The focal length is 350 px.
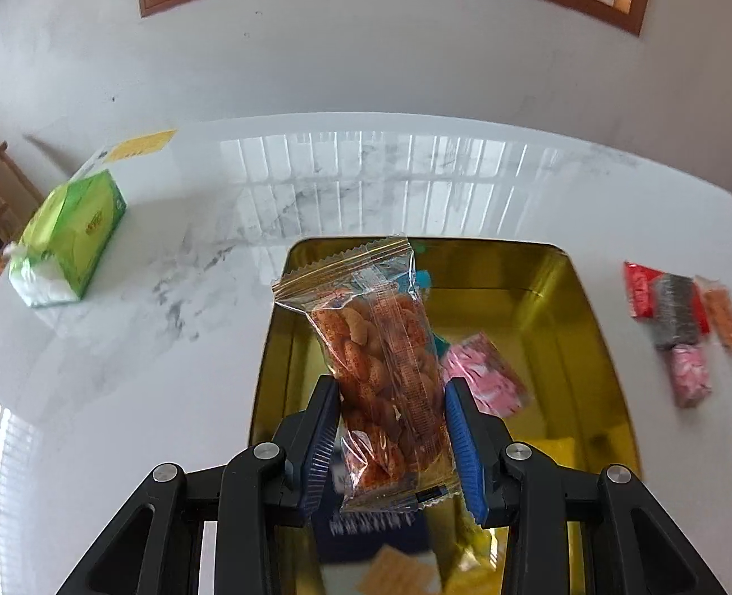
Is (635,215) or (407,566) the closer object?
(407,566)

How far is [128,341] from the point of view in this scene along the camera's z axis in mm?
215

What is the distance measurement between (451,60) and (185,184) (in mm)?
831

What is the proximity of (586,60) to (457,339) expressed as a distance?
43.47 inches

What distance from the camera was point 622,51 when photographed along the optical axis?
2.156 feet

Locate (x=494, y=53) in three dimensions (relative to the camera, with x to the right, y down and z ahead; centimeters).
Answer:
(35.5, -70.2, 75.9)

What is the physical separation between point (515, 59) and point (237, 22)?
2.620 ft

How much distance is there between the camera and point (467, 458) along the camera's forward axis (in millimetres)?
79

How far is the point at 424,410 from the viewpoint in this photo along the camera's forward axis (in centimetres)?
11.1

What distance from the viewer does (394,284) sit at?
125 millimetres

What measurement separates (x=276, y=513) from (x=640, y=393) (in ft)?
0.81

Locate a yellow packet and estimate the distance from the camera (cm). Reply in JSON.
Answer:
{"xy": [471, 571], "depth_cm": 11.7}

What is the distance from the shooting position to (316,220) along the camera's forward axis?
290 millimetres

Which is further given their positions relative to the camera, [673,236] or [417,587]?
[673,236]

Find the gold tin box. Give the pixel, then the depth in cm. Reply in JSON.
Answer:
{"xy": [586, 318], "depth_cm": 17.1}

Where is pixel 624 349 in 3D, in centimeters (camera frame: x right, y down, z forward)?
(19.4, 4.0, 20.6)

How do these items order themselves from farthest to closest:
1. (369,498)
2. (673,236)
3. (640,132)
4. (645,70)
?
1. (640,132)
2. (645,70)
3. (673,236)
4. (369,498)

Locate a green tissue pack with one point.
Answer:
(72,241)

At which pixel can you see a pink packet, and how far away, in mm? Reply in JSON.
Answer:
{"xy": [482, 371], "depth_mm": 166}

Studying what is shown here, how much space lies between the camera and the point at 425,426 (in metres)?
0.11

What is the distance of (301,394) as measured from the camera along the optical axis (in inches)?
7.65

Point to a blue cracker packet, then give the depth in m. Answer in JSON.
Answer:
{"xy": [383, 566], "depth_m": 0.120}
